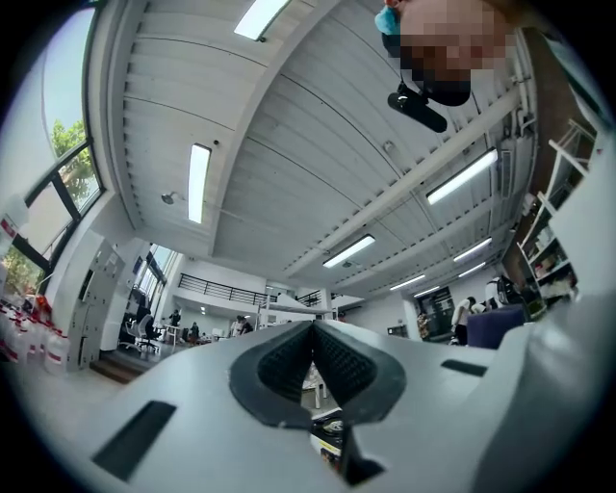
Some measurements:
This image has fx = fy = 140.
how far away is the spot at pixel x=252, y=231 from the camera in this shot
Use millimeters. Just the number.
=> 2607
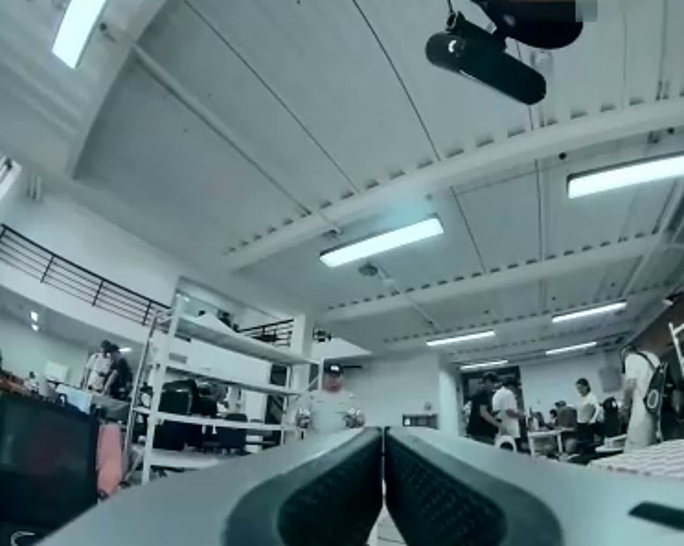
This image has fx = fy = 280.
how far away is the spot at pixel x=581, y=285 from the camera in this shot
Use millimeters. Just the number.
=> 3339
